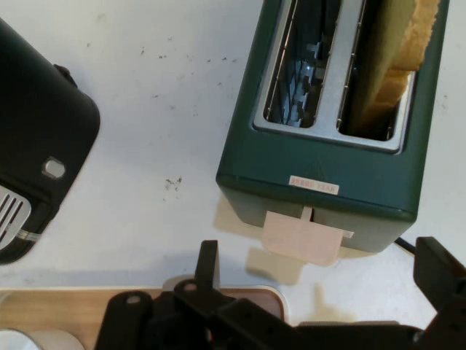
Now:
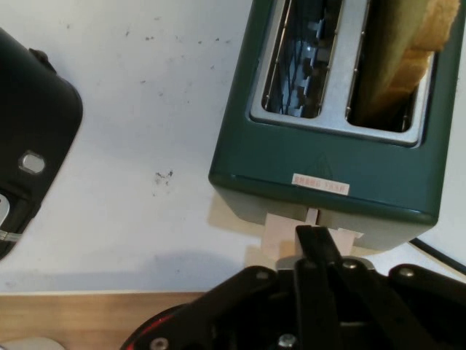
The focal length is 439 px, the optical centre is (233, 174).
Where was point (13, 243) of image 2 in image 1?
[33, 242]
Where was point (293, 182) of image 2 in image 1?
[289, 183]
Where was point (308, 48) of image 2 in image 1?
[307, 67]
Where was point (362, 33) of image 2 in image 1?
[353, 54]
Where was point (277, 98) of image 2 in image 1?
[278, 111]
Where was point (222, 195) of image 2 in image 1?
[227, 195]
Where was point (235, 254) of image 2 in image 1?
[238, 255]
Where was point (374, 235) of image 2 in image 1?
[364, 234]
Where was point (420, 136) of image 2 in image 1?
[401, 144]
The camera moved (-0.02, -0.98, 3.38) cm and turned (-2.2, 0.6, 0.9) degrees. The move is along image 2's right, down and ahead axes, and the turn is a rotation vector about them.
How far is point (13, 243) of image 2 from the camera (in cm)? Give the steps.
In image 1: (33, 242)
Lens distortion: small
Without the rotation = (33, 242) rotated by (2.2, -0.6, -0.9) degrees = (29, 228)
Shift in x = 29 - 13 = 16 px
Pixels from centre = 29 - 233 = -204 px
Depth = (focal length · move right - pixels from centre · move ahead) / shift = (439 · (-0.02) - (-204) · 3.38) / 16 = (-8.78 - (-689.52)) / 16 = 680.74 / 16 = 42.5 cm
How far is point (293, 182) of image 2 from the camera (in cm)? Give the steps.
In image 1: (289, 183)
Lens distortion: small
Without the rotation = (289, 183) rotated by (2.2, -0.6, -0.9) degrees = (284, 165)
Shift in y = 165 - 182 = -17 px
Pixels from centre = 165 - 174 = -9 px
Depth = (focal length · move down - pixels from centre · move ahead) / shift = (439 · (-0.98) - (-9) · 3.38) / (-17) = (-430.22 - (-30.42)) / (-17) = -399.8 / (-17) = 23.5 cm
